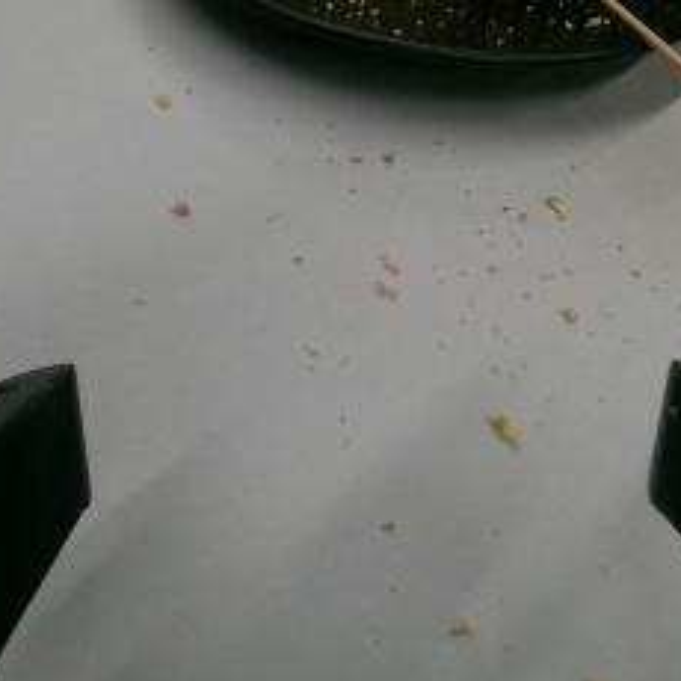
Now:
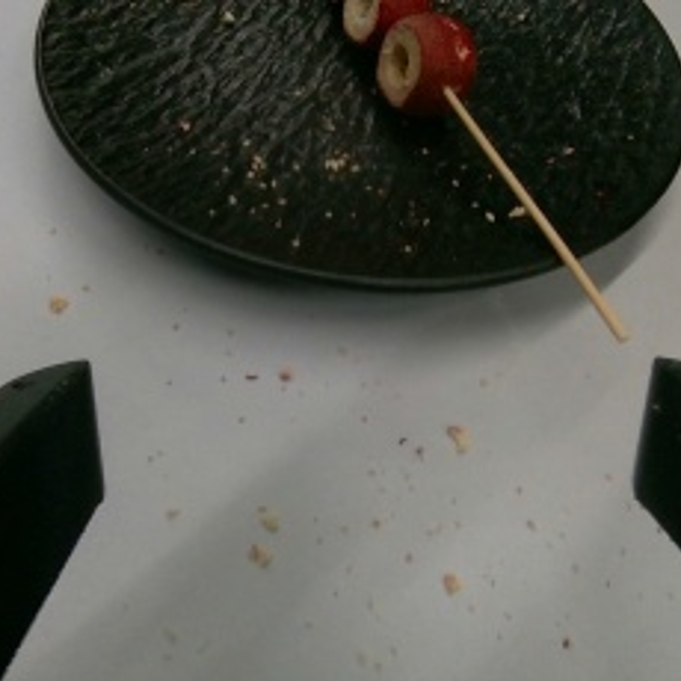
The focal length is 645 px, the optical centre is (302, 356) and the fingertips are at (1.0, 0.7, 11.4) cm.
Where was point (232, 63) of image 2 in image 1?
out of view
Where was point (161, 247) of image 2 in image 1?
[260, 57]
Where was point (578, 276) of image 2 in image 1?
[668, 54]
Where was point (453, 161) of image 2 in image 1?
out of view
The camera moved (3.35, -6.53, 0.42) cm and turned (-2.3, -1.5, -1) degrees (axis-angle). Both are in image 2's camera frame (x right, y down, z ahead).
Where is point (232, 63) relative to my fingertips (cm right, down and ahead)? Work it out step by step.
Match in image 1: out of view, so can't triangulate
Estimated depth ~ 21.4 cm
Right of the camera = (x - centre x) * depth / focal length = (232 - 302) * 21.4 / 645 = -2.3 cm
Down from the camera = (y - centre y) * depth / focal length = (63 - 356) * 21.4 / 645 = -9.7 cm
Offset = (right, down, depth) - fingertips = (-2.3, -9.7, 21.4) - (1.0, 0.7, 11.4) = (-3.3, -10.4, 10.0) cm
Would the fingertips close on that exact spot? no
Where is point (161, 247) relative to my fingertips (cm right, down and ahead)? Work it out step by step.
Match in image 1: (260, 57)
Lens distortion: small
Without the rotation = (260, 57) rotated by (2.3, 1.5, 1) degrees = (282, 25)
Disparity in y = 25 - 247 = -222 px
Pixels from centre = 25 - 356 = -331 px
Depth = (focal length * move down - pixels from centre * move ahead) / disparity = (645 * (-6.53) - (-331) * 0.42) / (-222) = (-4211.85 - (-139.02)) / (-222) = -4072.83 / (-222) = 18.3 cm
Right of the camera = (x - centre x) * depth / focal length = (161 - 302) * 18.3 / 645 = -4.0 cm
Down from the camera = (y - centre y) * depth / focal length = (247 - 356) * 18.3 / 645 = -3.1 cm
Offset = (right, down, depth) - fingertips = (-4.0, -3.1, 18.3) - (1.0, 0.7, 11.4) = (-5.0, -3.8, 6.9) cm
Would the fingertips close on that exact spot? no
